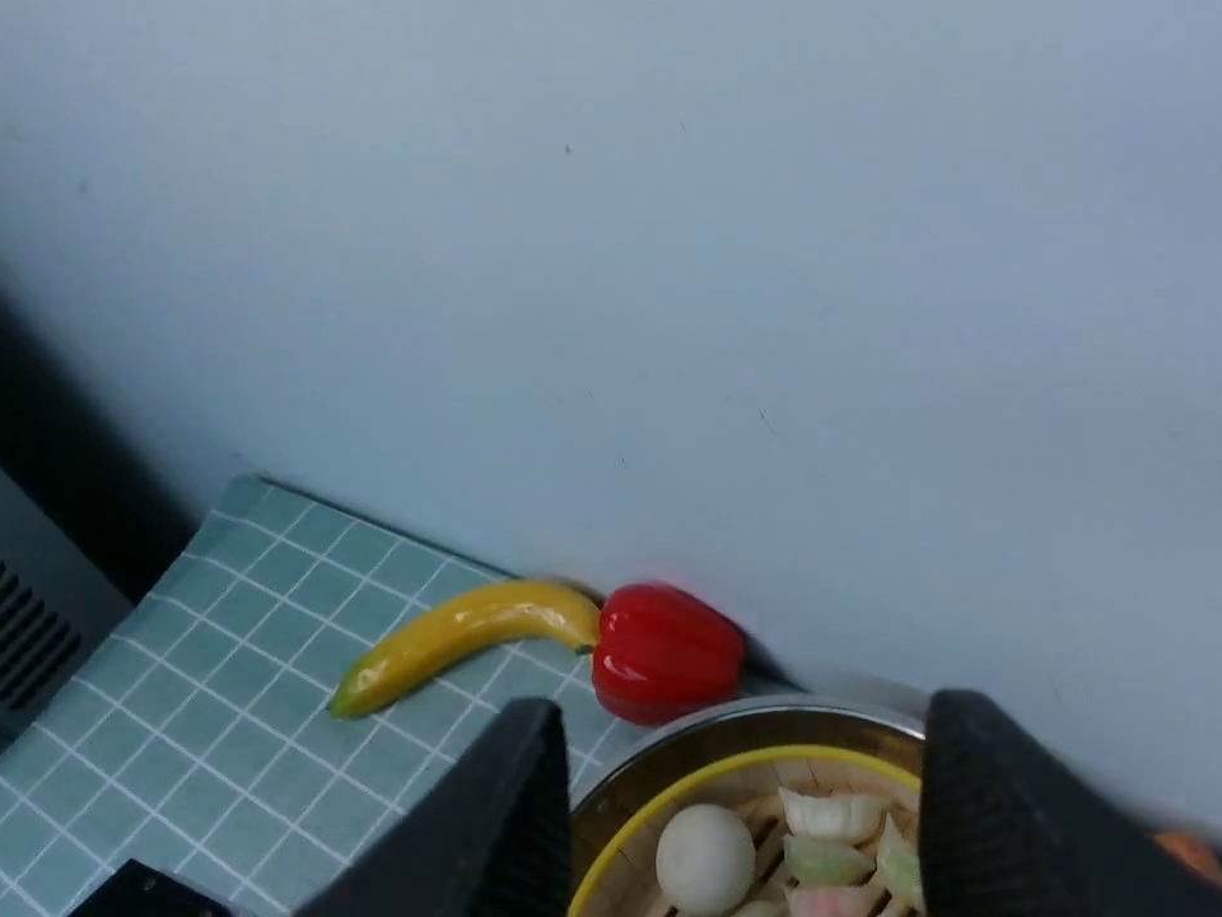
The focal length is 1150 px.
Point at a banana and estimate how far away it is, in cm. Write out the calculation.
Location: (514, 609)
Endpoints: (348, 672), (590, 602)
Apparent span = sqrt((590 - 348)^2 + (672 - 602)^2) = 252 px
Real span ≈ 16.0 cm
Depth = focal length * real span / apparent span = 1150 * 16.0 / 252 = 73.0 cm
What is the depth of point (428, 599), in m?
0.777
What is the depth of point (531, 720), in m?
0.107
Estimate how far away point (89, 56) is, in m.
0.526
